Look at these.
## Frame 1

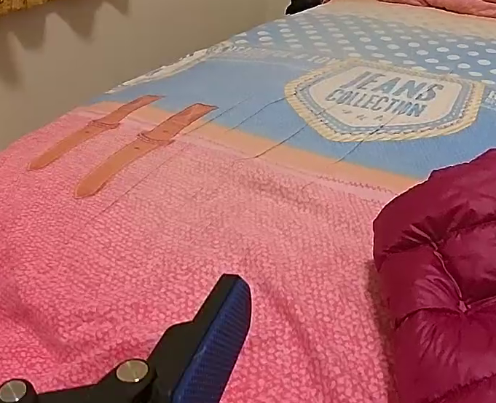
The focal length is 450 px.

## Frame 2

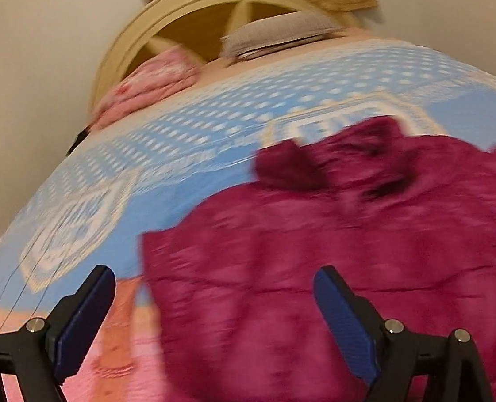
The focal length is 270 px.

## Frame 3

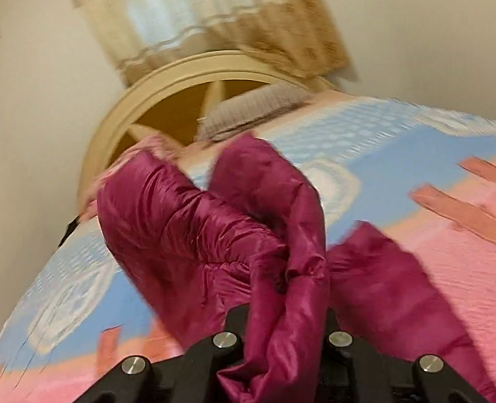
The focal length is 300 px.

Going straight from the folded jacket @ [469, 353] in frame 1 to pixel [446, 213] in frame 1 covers 11.5cm.
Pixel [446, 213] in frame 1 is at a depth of 30.4cm.
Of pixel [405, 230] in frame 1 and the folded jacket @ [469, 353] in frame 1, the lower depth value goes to the folded jacket @ [469, 353] in frame 1.
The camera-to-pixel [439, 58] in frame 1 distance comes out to 86.5cm.
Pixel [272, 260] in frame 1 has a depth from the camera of 40.1cm.
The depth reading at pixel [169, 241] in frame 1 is 45.5cm.
